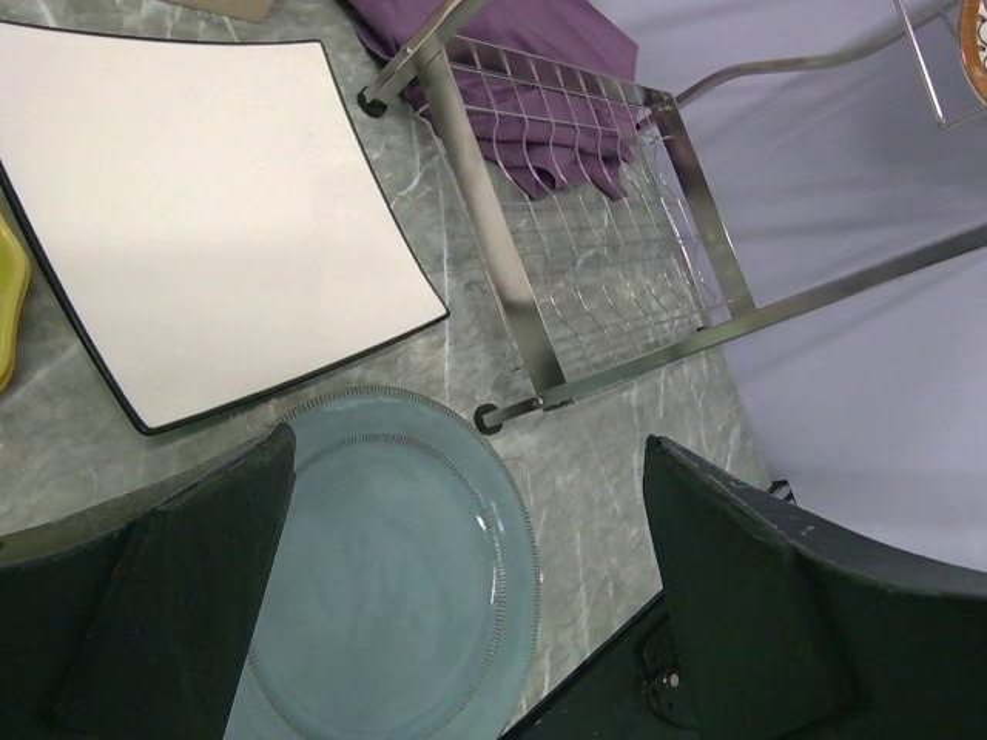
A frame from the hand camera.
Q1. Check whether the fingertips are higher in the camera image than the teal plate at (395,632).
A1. Yes.

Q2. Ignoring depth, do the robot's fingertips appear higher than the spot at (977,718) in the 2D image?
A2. Yes.

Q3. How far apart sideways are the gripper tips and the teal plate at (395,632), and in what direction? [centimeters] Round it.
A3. Should be 5 cm left.

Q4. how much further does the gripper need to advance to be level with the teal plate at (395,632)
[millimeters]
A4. 22 mm from the fingertips.

